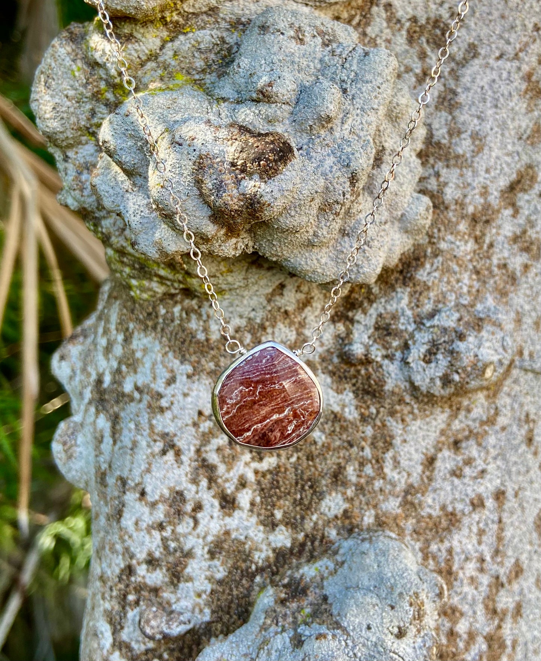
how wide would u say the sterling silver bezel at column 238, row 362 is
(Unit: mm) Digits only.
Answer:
22
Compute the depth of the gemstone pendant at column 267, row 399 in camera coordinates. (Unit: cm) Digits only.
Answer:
18.7
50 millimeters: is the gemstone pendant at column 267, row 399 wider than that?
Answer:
no
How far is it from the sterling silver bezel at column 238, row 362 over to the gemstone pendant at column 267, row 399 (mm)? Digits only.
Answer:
10
